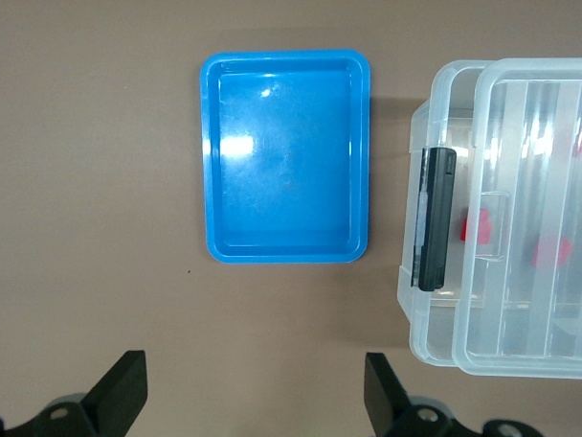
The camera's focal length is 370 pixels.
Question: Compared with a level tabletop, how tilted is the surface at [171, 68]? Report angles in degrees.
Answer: 0

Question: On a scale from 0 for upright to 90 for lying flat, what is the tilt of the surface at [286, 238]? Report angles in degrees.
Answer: 89

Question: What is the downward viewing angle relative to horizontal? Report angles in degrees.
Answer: 84

